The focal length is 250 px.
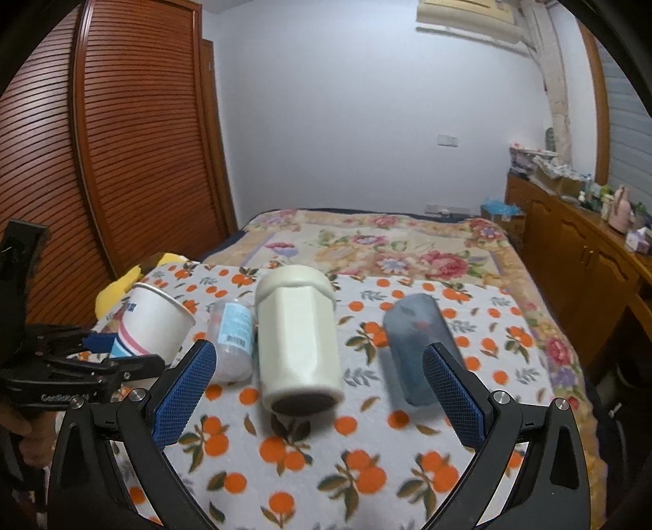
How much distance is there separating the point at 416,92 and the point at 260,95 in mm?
1291

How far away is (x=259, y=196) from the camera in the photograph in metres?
2.26

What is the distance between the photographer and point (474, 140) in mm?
1555

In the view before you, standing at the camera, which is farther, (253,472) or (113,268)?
(113,268)

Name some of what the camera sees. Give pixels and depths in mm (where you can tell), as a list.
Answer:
- cloth (326, 457): 170 mm
- cream cup (300, 338): 197 mm
- blue-grey tumbler (420, 347)
- clear plastic cup (232, 338)

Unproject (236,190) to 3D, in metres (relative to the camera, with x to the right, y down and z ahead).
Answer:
(-0.806, -0.781, 2.265)

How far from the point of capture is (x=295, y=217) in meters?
1.33

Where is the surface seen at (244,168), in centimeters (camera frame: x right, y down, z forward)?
(-69.9, -95.7, 213.0)

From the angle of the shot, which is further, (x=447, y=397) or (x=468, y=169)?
(x=468, y=169)

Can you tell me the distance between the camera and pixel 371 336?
28.7 centimetres

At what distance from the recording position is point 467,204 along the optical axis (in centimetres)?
185.8

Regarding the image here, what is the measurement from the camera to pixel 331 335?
21.1cm

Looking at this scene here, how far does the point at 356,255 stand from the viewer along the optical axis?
985mm

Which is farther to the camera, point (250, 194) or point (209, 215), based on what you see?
point (250, 194)

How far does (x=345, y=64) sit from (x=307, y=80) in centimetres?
33.3

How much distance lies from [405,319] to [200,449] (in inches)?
9.28

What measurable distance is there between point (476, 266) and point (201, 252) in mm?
1265

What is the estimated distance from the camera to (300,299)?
0.752ft
